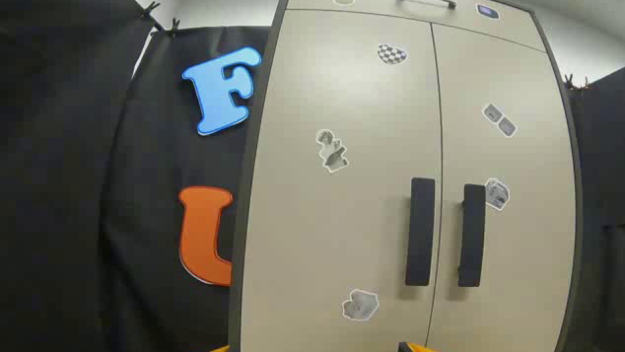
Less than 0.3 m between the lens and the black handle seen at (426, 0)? No.
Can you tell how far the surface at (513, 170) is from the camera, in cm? 38.3 cm.
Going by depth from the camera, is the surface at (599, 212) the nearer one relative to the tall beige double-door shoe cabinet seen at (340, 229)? No.
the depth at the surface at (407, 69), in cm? 41.6 cm.
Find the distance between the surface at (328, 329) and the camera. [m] 0.339 m.
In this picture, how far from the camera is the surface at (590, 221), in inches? 26.5 in.
